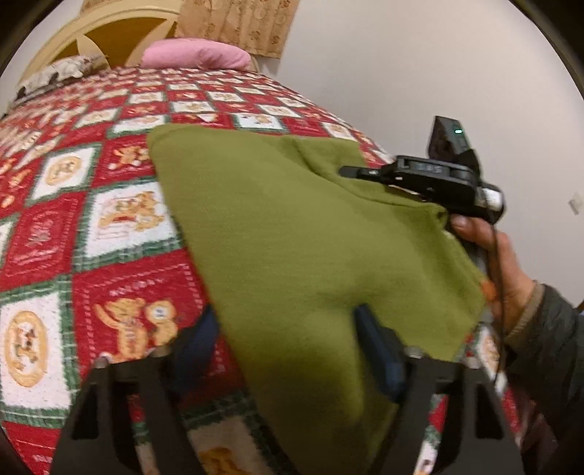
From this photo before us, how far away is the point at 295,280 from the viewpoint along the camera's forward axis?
115mm

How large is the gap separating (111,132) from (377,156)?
0.477 metres

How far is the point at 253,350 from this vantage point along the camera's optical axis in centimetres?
9.8

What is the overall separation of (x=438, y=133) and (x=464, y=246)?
0.123 meters

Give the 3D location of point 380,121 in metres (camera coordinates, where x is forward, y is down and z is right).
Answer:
(1.034, -0.723, 0.546)

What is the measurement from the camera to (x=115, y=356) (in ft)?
0.270

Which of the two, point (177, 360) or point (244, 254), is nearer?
point (177, 360)

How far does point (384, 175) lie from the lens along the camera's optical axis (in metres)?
0.189

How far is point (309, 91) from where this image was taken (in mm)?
1384

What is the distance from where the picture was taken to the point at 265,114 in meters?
0.390

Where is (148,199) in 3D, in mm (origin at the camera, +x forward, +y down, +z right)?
(157, -41, -113)

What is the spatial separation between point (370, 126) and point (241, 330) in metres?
1.365

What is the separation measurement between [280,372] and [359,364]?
4.0 centimetres

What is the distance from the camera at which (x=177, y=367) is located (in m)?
0.065

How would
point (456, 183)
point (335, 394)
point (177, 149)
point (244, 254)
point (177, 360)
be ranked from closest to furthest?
point (177, 360) → point (335, 394) → point (244, 254) → point (456, 183) → point (177, 149)

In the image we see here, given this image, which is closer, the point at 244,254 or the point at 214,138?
the point at 244,254

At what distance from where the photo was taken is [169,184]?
0.517 feet

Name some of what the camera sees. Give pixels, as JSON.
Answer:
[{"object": "white wall", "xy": [438, 73]}, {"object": "pink pillow", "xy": [193, 55]}, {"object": "patterned pillow", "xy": [58, 73]}, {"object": "small olive-green knit garment", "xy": [292, 238]}]
